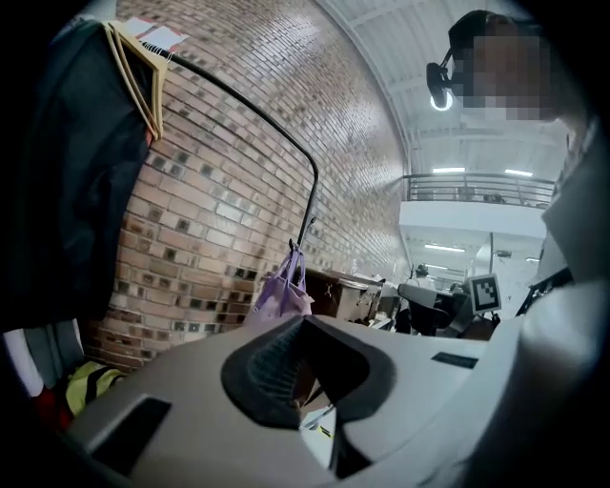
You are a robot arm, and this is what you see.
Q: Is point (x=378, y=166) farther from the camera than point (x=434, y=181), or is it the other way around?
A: Point (x=434, y=181).
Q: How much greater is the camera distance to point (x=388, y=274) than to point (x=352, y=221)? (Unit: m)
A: 1.59 m.
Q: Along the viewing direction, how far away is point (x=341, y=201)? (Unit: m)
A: 1.23 m.
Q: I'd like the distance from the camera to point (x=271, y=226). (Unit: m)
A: 0.76 m.
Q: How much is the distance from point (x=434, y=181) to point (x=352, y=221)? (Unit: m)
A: 4.23 m.
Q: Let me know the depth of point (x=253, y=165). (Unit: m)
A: 0.64 m.
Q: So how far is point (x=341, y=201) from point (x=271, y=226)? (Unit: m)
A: 0.75 m.
